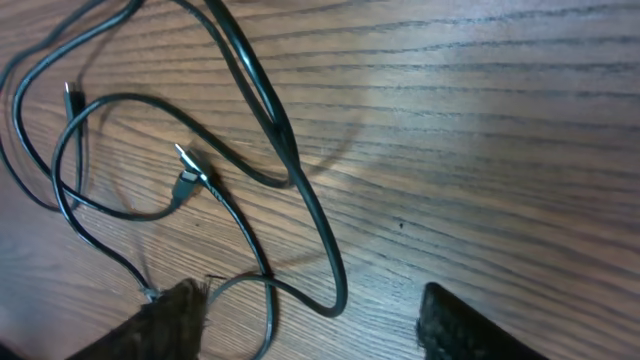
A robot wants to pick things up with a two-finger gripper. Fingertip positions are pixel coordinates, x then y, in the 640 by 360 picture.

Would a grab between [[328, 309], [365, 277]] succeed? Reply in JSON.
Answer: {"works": false, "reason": "too_narrow"}

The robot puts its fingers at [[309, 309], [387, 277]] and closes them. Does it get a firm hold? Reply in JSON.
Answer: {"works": false, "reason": "slips"}

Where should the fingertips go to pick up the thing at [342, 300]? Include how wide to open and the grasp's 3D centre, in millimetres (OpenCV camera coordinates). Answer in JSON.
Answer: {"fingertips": [[323, 272], [369, 316]], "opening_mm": 33, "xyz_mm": [15, 62, 173]}

